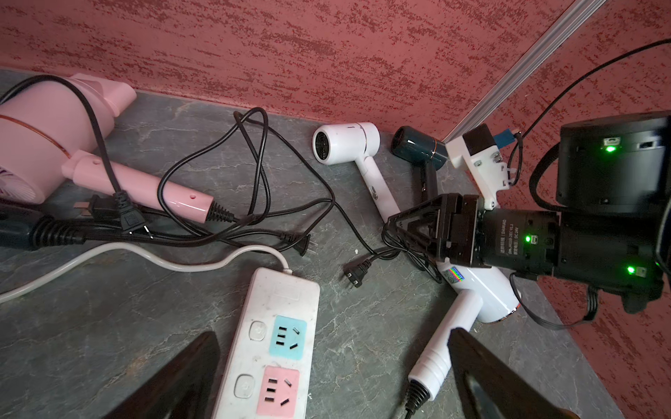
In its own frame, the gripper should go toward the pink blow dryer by 10.2 inches to the left and 1.4 inches up.
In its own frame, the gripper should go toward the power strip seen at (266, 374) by 2.4 inches to the left and 5.4 inches down.
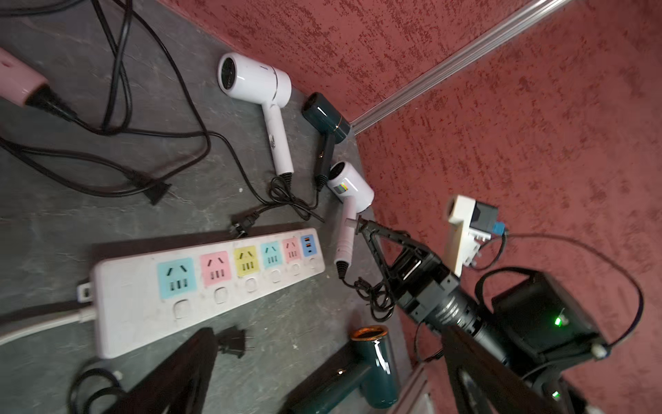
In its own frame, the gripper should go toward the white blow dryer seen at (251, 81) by 5.1 inches to the left and 3.4 inches up.
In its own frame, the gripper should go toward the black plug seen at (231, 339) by 4.6 inches to the left and 6.9 inches down.
